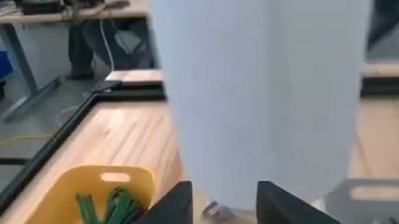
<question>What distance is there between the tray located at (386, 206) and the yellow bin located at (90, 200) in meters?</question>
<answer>About 0.392 m.</answer>
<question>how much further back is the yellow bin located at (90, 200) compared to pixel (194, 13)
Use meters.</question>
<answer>Something like 0.268 m.</answer>
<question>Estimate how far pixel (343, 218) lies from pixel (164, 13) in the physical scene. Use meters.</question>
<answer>Approximately 0.366 m.</answer>
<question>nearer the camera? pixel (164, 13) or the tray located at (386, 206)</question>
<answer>Looks like pixel (164, 13).</answer>
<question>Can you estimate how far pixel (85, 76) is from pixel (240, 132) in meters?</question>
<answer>About 3.195 m, straight-line.</answer>
